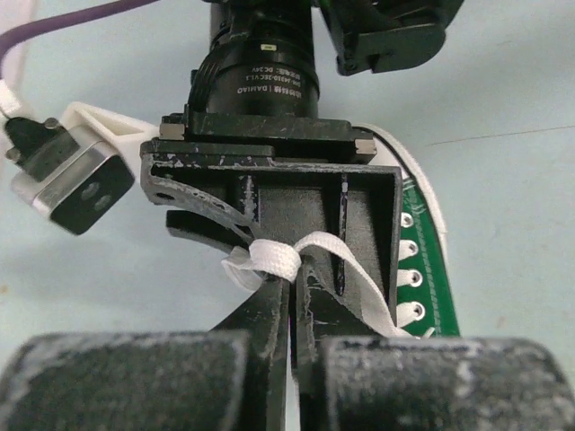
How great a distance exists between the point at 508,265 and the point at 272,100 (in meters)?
0.176

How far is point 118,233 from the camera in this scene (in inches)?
13.30

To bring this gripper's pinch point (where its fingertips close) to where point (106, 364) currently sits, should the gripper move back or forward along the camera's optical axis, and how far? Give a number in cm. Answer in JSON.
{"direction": "back", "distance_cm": 11.6}

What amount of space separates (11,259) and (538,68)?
1.548ft

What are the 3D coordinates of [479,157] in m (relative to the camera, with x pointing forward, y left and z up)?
(0.251, -0.127, 0.038)

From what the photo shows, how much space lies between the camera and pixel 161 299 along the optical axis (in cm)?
30.9

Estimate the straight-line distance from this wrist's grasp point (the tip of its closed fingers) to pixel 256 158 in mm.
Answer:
42

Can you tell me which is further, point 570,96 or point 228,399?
point 570,96

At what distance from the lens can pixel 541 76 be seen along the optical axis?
24.9 centimetres

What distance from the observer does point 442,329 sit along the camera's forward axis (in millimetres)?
186

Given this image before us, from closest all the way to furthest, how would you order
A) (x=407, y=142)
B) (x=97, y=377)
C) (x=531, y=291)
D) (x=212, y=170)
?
(x=97, y=377) < (x=212, y=170) < (x=531, y=291) < (x=407, y=142)

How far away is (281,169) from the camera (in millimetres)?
146

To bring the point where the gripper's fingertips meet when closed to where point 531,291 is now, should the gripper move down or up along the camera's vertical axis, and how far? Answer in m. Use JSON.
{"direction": "down", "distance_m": 0.028}

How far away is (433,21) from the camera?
179 millimetres

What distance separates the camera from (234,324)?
0.081 m

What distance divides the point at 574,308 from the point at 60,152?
0.276 metres

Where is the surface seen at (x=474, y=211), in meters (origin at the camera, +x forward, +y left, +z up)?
(0.245, -0.121, 0.003)

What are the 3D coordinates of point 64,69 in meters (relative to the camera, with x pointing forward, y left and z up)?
(0.407, 0.232, 0.152)

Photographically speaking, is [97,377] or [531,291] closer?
[97,377]

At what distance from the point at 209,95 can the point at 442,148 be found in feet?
0.540

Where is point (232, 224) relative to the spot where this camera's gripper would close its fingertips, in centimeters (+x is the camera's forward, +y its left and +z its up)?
(0.2, 2.4, 1.5)

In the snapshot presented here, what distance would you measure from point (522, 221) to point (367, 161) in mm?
133

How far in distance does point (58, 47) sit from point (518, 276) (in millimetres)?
480

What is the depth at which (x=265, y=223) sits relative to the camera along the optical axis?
15.4 cm

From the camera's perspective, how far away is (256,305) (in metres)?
0.094

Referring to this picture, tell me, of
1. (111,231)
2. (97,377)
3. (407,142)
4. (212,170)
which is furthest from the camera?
(111,231)
